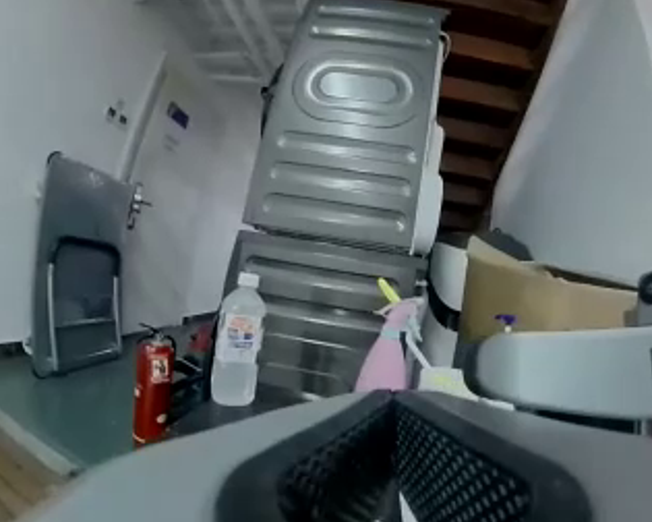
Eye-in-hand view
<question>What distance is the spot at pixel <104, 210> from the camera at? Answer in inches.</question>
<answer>About 69.8 inches.</answer>
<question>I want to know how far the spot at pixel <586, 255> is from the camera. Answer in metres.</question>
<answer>1.060 metres, roughly.</answer>
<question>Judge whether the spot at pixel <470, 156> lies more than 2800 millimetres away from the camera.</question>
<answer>No</answer>
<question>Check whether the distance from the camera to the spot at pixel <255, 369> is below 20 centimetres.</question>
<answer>No</answer>
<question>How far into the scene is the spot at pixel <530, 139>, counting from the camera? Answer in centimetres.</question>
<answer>The spot at pixel <530, 139> sits about 173.4 centimetres away.</answer>
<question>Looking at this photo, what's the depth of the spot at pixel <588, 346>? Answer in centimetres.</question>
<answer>It's about 7.7 centimetres away.</answer>
